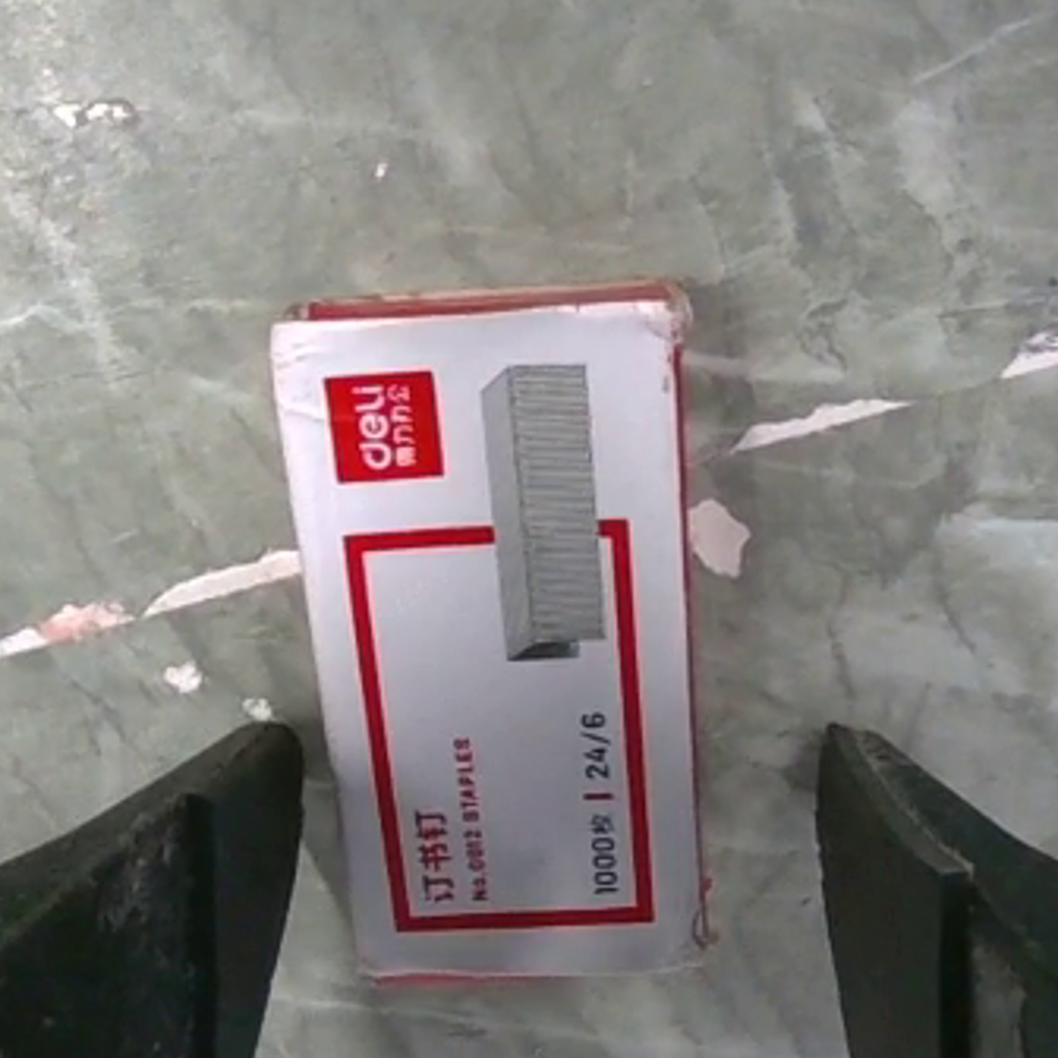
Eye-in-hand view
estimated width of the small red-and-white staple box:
4 cm
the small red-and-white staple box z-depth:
13 cm
